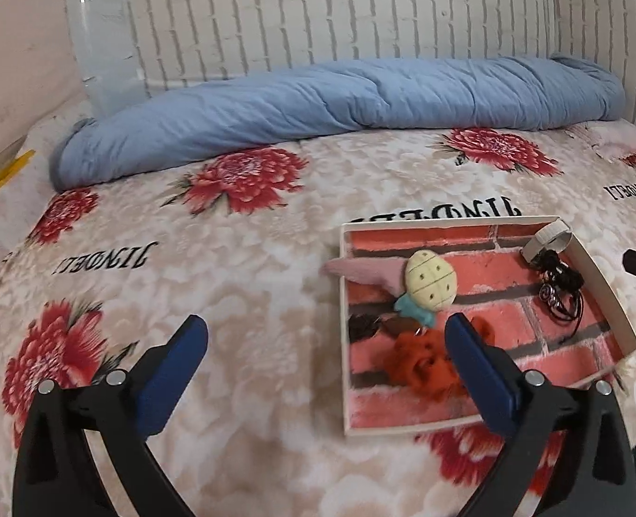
1. Give the 3D distance separating the floral blanket at (x=240, y=276) and the surface at (x=426, y=279). In m, please. Digits only.
0.213
2. Depth of the surface at (x=113, y=240) from the viewer? In m, please. Digits only.
0.442
3. I need to know: is the floral blanket at (x=240, y=276) nearer the camera than the brick-pattern headboard at (x=325, y=13) is?
Yep
4. Is the red scrunchie at (x=418, y=362) in front of the cream round plush clip at (x=432, y=287), as seen from the camera?
Yep
5. How far into the scene is the rolled blue quilt at (x=334, y=112), counting from the camera? In m, please. Digits only.
0.603
6. For this photo, is the metal pendant at (x=559, y=297) or the surface at (x=498, y=142) closer to the camera?
metal pendant at (x=559, y=297)
7. Between the brick-pattern headboard at (x=325, y=13) and the surface at (x=414, y=110), how far is it? In m, please. Digits only.
0.551
8. Determine the distance from the red scrunchie at (x=418, y=362) to the cream round plush clip at (x=432, y=287). In m, please. Digits only.
0.086
